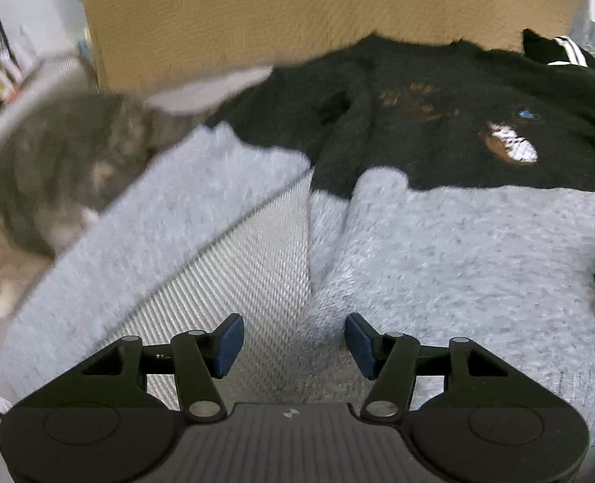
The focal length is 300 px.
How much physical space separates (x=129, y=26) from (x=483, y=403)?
66.0cm

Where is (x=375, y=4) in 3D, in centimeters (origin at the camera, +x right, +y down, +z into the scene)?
(12.7, -39.8, 38.3)

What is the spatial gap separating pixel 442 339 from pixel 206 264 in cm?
14.3

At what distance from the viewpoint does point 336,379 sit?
0.121 metres

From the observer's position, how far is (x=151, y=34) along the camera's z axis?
410mm

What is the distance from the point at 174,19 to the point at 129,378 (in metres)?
0.565

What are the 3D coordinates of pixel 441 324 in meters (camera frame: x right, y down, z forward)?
(0.074, 0.042, 0.140)

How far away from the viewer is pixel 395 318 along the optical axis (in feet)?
0.475

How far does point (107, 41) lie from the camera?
1.342ft

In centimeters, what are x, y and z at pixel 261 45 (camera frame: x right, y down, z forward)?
(-6.3, -33.7, 44.2)

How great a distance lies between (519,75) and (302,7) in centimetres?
35.0

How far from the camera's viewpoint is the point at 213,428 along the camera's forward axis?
5.2 cm

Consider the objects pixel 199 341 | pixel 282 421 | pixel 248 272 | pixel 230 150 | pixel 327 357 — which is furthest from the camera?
pixel 230 150

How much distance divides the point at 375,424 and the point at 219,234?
0.161m

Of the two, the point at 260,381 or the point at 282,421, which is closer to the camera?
the point at 282,421

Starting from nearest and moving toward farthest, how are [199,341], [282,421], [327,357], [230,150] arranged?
[282,421]
[199,341]
[327,357]
[230,150]

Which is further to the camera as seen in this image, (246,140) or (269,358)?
(246,140)

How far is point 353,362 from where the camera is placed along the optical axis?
0.420 ft

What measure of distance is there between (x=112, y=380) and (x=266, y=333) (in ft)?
0.314

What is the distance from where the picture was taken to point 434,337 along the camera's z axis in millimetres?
136

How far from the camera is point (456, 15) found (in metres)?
0.375

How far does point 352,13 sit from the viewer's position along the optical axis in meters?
0.397

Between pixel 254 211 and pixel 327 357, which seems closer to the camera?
pixel 327 357
